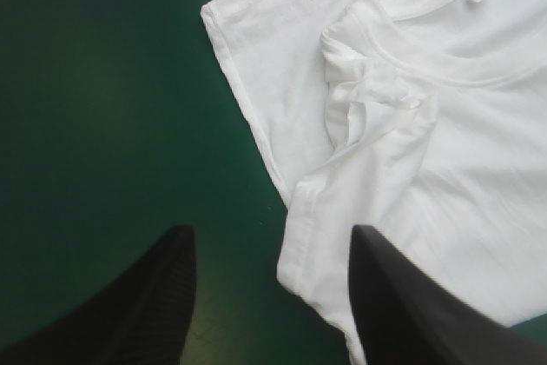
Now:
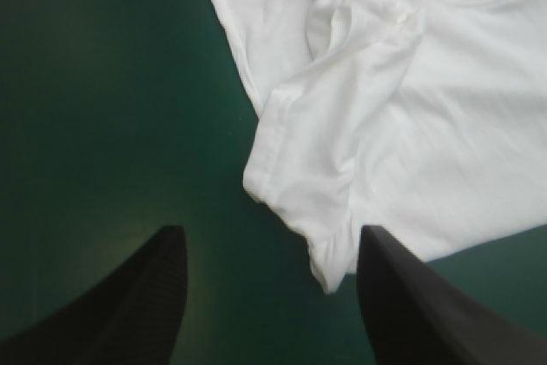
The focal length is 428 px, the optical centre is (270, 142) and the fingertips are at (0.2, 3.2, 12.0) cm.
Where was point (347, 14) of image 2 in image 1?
[362, 108]
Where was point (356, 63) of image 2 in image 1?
[375, 153]
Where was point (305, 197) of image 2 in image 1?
[338, 290]
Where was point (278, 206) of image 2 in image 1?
[313, 300]
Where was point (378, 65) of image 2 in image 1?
[395, 156]
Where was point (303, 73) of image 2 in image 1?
[325, 166]
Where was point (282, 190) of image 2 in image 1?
[316, 283]
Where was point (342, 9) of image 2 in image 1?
[357, 103]
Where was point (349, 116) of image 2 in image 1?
[373, 206]
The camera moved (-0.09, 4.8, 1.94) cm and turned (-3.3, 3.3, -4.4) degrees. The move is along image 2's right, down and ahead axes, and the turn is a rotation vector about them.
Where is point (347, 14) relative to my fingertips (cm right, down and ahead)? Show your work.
In image 1: (362, 108)
Lens distortion: small
Corrected for the turn = (362, 108) rotated by (3.3, -3.3, 4.4) degrees = (340, 90)
Disparity in y = 90 - 14 = 76 px
Pixels from centre = 90 - 142 = -52 px
Depth = (focal length * move down - pixels from centre * move ahead) / disparity = (428 * 4.8 - (-52) * 1.94) / 76 = (2054.4 - (-100.88)) / 76 = 2155.28 / 76 = 28.4 cm
Right of the camera = (x - centre x) * depth / focal length = (347 - 270) * 28.4 / 428 = 5.1 cm
Down from the camera = (y - centre y) * depth / focal length = (14 - 142) * 28.4 / 428 = -8.5 cm
Offset = (right, down, depth) - fingertips = (5.1, -8.5, 28.4) - (0.2, 3.2, 12.0) = (4.9, -11.7, 16.4) cm
Between the fingers? no
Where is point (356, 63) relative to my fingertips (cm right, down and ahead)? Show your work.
In image 1: (375, 153)
Lens distortion: small
Corrected for the turn = (375, 153) rotated by (3.3, -3.3, 4.4) degrees = (349, 135)
Disparity in y = 135 - 63 = 72 px
Pixels from centre = 135 - 142 = -7 px
Depth = (focal length * move down - pixels from centre * move ahead) / disparity = (428 * 4.8 - (-7) * 1.94) / 72 = (2054.4 - (-13.58)) / 72 = 2067.98 / 72 = 28.7 cm
Right of the camera = (x - centre x) * depth / focal length = (356 - 270) * 28.7 / 428 = 5.8 cm
Down from the camera = (y - centre y) * depth / focal length = (63 - 142) * 28.7 / 428 = -5.3 cm
Offset = (right, down, depth) - fingertips = (5.8, -5.3, 28.7) - (0.2, 3.2, 12.0) = (5.6, -8.5, 16.7) cm
Between the fingers? no
